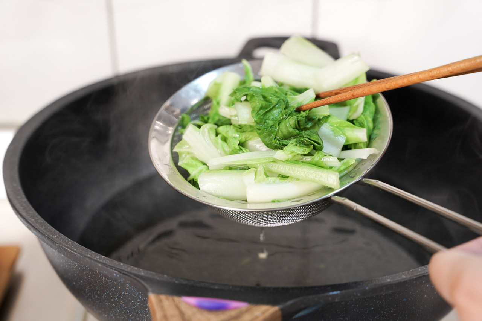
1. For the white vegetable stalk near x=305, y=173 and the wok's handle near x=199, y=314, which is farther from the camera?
the white vegetable stalk
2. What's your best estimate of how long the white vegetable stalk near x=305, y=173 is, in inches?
1.8 inches
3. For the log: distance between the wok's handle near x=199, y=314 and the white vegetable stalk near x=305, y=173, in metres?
0.109 metres
